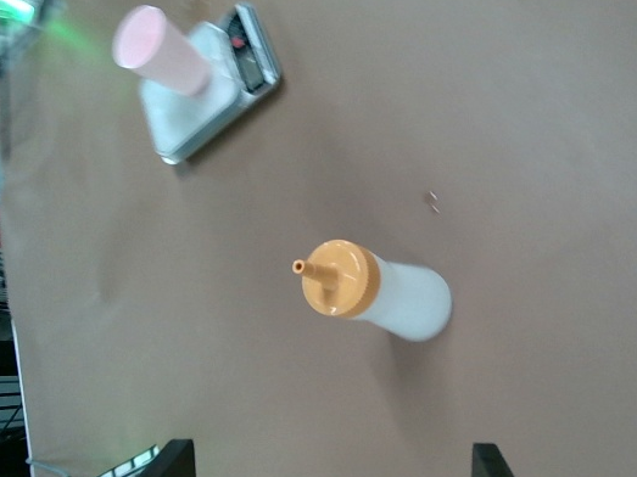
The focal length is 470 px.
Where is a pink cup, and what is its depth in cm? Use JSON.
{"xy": [158, 48], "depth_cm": 52.2}
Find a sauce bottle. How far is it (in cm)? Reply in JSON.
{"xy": [378, 297], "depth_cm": 32.7}
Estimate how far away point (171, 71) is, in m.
0.551
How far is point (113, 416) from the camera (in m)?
0.635
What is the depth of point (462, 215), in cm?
45.5
